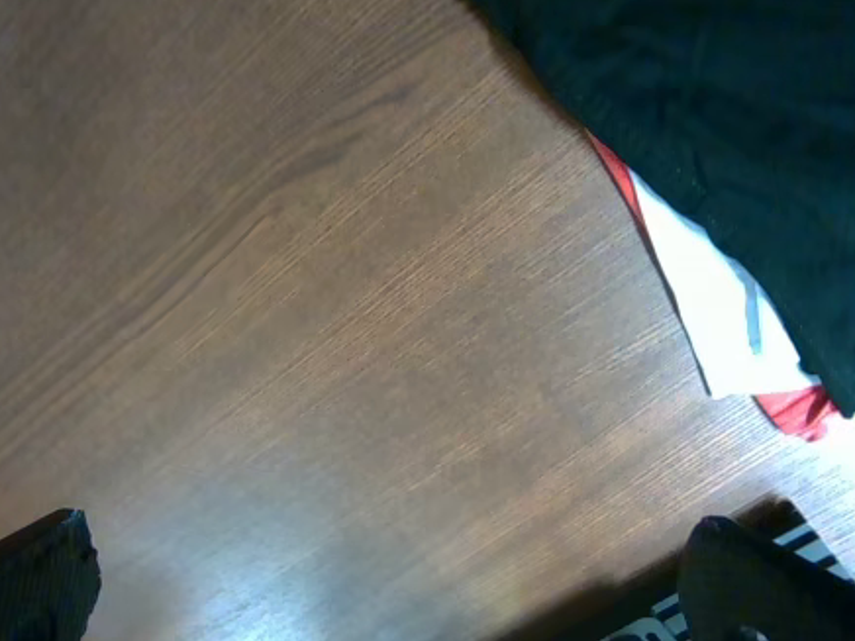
Expressed in the hand's own frame, the displacement to the black garment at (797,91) is 18.6 cm right, 4.4 cm up and 23.5 cm forward.
